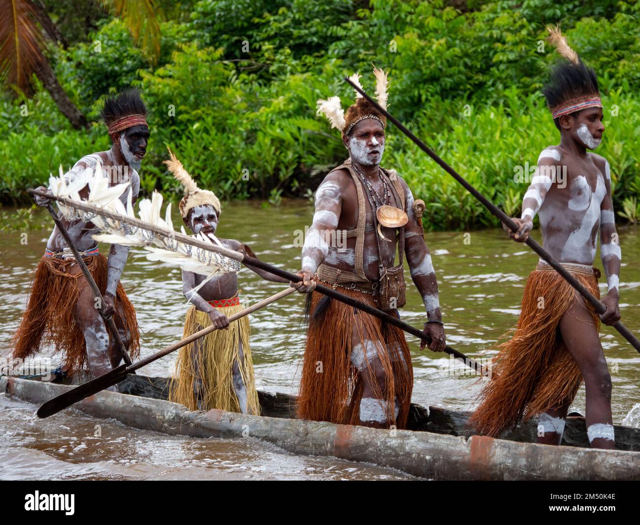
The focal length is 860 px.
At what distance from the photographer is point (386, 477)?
4062 mm

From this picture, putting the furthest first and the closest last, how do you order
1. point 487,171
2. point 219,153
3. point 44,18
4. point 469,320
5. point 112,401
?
point 44,18, point 219,153, point 487,171, point 469,320, point 112,401

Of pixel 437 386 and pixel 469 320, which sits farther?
pixel 469 320

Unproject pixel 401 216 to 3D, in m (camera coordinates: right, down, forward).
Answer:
(0.43, -0.24, 4.47)

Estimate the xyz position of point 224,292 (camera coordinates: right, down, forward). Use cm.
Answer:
(-57, 18, 512)

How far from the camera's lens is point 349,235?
446cm

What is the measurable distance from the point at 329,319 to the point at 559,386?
3.91 feet

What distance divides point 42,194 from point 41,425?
1782 millimetres

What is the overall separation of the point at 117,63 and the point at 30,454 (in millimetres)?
13468

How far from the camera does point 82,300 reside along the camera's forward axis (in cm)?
548

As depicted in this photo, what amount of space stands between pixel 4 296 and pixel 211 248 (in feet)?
17.6

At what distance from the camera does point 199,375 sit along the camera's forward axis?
5.13m

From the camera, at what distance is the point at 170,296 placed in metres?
8.62

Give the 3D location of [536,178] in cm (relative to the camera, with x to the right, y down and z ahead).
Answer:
(106, -41, 419)

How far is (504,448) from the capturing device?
3.79m

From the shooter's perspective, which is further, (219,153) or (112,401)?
(219,153)

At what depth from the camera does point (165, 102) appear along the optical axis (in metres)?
15.7

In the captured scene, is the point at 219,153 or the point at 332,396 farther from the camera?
the point at 219,153

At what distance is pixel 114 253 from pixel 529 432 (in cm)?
279

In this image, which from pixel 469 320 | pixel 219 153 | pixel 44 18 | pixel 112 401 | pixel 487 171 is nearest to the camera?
pixel 112 401

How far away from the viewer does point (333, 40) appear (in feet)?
56.1
